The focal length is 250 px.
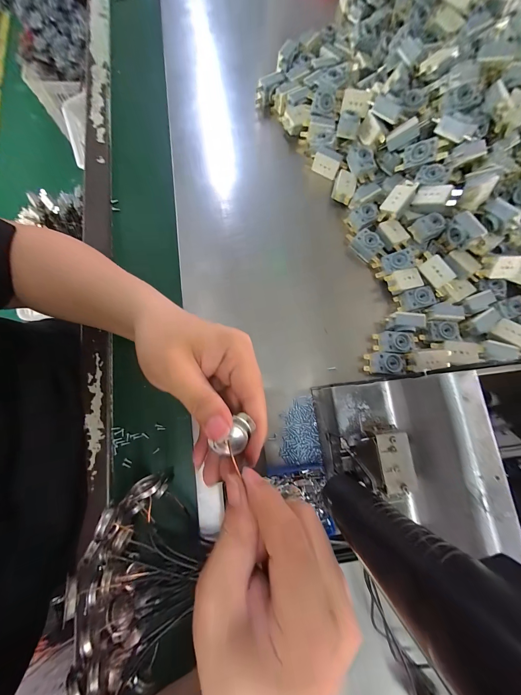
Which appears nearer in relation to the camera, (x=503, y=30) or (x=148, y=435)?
(x=148, y=435)

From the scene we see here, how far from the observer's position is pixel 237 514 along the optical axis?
5.23 inches

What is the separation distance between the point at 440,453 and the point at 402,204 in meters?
0.308

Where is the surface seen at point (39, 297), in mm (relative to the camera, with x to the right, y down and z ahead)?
(-236, -53, 261)

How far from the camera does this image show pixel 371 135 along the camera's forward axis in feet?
1.131

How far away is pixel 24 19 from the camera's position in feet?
2.968

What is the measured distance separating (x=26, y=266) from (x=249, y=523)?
1.069 feet

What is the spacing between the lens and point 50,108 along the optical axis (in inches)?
45.58

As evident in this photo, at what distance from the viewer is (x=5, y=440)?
34.2 cm

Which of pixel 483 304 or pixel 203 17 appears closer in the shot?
pixel 483 304

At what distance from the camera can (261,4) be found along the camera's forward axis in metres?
0.652

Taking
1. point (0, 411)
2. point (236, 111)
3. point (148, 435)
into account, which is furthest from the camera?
point (236, 111)

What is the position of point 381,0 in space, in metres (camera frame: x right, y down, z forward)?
(0.210, -0.602, 0.427)

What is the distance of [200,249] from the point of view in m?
0.576

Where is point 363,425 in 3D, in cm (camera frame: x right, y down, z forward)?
(9.2, 7.0, 21.9)

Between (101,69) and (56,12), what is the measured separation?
0.942 m

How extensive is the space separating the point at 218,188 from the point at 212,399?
1.519 ft

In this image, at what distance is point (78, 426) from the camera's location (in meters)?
0.384

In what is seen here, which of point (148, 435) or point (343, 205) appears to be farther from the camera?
point (343, 205)

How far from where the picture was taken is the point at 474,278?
0.316 metres

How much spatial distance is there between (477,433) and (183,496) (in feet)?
0.986

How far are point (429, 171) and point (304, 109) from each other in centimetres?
21.0

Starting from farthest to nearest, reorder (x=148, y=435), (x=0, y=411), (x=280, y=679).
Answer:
1. (x=0, y=411)
2. (x=148, y=435)
3. (x=280, y=679)
